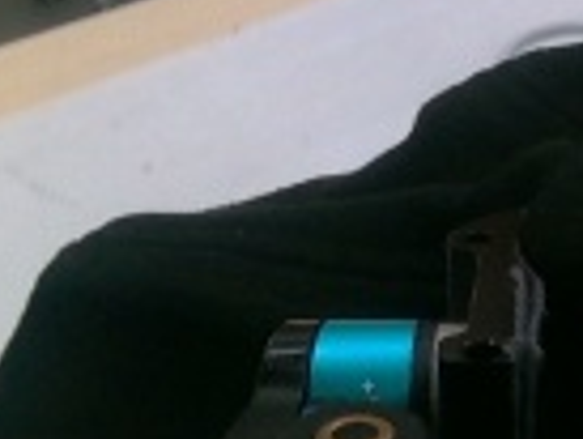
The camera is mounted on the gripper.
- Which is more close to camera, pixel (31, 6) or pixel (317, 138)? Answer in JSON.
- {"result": "pixel (317, 138)"}
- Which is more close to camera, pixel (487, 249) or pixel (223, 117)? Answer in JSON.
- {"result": "pixel (487, 249)"}
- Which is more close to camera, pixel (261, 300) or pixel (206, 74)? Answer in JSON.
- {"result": "pixel (261, 300)"}
